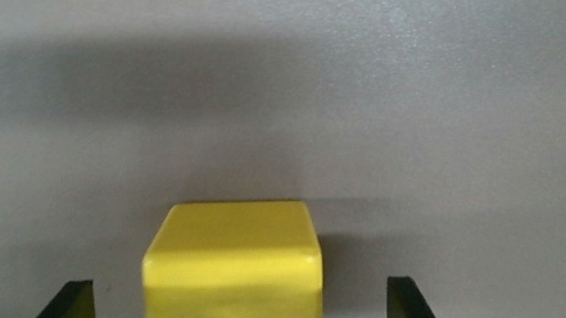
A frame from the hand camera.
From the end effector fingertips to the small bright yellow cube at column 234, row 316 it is 26 millimetres.
